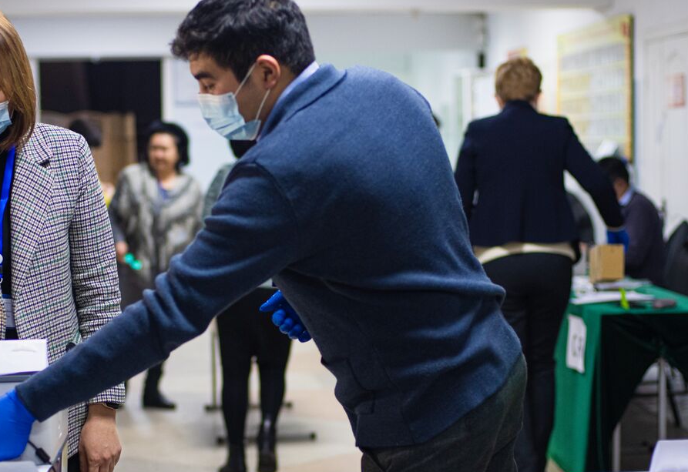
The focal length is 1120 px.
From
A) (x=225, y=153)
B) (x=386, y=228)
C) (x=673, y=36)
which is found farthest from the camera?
(x=225, y=153)

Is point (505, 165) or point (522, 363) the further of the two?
point (505, 165)

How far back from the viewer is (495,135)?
13.3ft

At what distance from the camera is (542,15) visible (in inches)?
398

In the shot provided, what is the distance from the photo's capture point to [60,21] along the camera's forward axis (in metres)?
11.7

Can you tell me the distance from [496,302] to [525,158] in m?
2.26

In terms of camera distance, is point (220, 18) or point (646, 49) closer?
point (220, 18)

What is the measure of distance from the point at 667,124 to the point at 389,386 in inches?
248

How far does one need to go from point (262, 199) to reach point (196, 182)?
13.8 ft

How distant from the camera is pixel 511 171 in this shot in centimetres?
402

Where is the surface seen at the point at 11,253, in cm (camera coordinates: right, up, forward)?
(-57, -3, 190)

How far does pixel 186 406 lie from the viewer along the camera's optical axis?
615cm

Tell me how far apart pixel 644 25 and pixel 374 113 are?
673cm

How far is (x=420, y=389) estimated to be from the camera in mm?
1687

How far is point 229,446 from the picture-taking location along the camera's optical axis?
4.60 m

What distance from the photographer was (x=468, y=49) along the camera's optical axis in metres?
12.0

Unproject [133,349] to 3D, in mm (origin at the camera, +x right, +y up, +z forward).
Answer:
(-295, -159, 1559)

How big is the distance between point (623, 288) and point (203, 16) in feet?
10.1

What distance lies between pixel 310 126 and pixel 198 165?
11104 millimetres

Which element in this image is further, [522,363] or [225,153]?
[225,153]

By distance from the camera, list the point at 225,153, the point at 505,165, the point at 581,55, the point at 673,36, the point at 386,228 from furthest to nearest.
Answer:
the point at 225,153, the point at 581,55, the point at 673,36, the point at 505,165, the point at 386,228

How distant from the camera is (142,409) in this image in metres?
6.11

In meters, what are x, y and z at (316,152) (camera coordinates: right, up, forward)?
(-0.04, 0.12, 1.56)
